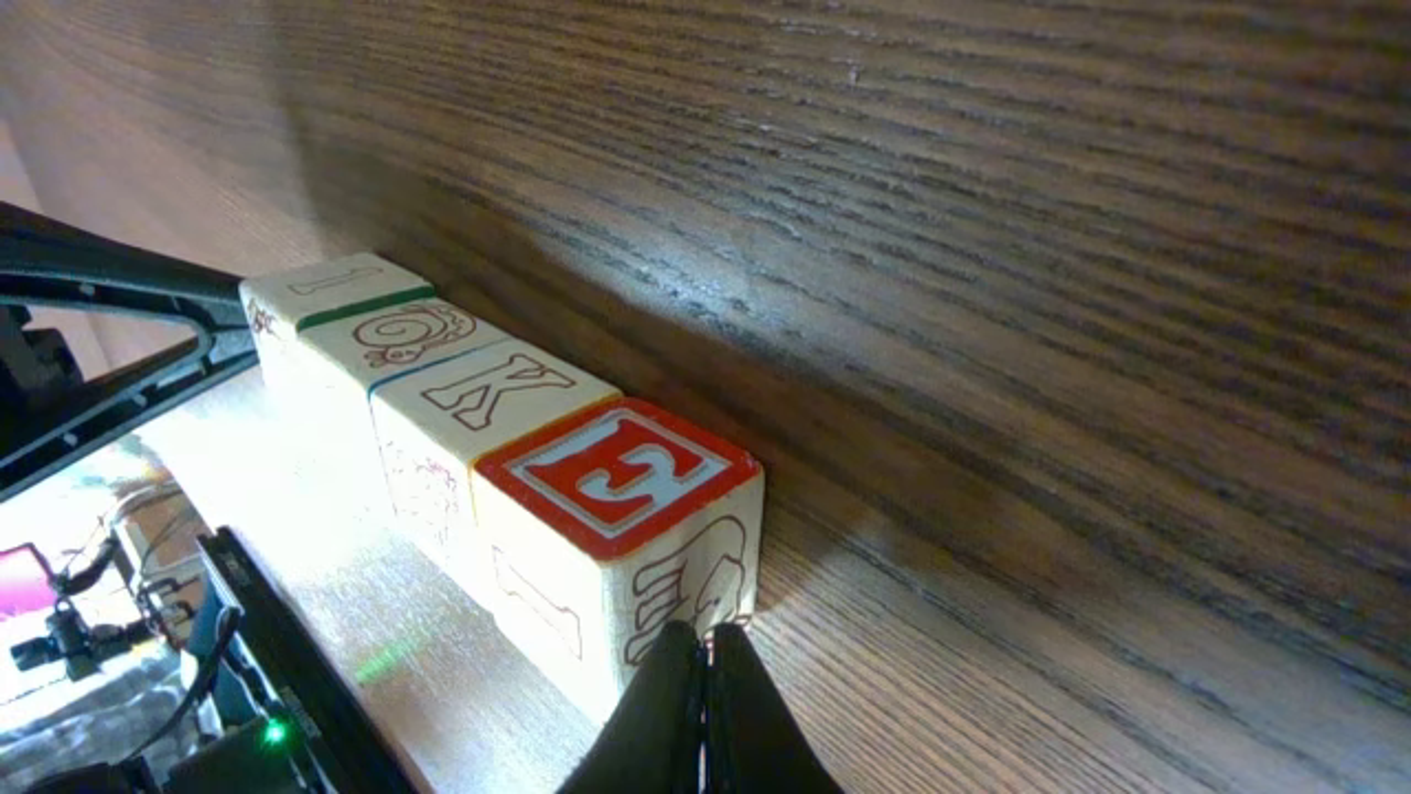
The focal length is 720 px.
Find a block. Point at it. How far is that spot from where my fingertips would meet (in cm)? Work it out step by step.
Where the fingertips would meet: at (697, 657), depth: about 9.5 cm
Block: at (620, 497), depth: about 9.1 cm
Forward = object depth - fingertip depth = 9.1 - 9.5 = -0.4 cm
Right of the fingertips: about -1.0 cm
Down from the fingertips: about -2.2 cm
Distance = sqrt(forward^2 + right^2 + down^2) = sqrt((-0.4)^2 + (-1.0)^2 + (-2.2)^2) = 2.4 cm
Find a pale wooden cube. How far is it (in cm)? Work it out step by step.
Position in the image: (300, 298)
Edge pixels: (255, 338), (431, 288)
Span in pixels = sqrt((431 - 255)^2 + (338 - 288)^2) = 183 px
Actual span: about 3.5 cm
Distance = focal length * actual span / span in pixels = 720 * 3.5 / 183 = 13.8 cm
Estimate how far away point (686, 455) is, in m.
0.101
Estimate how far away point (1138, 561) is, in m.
0.069
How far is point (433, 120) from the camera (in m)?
0.133
